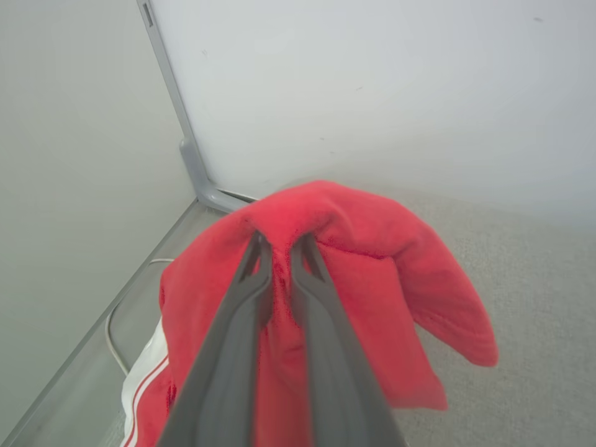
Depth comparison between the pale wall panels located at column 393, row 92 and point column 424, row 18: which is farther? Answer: The pale wall panels located at column 393, row 92
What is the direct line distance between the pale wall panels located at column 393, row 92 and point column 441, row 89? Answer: 2.9 inches
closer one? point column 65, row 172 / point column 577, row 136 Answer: Point column 577, row 136
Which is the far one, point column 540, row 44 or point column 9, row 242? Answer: Point column 9, row 242
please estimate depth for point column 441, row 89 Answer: 17.8 inches
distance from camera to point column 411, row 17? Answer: 15.9 inches
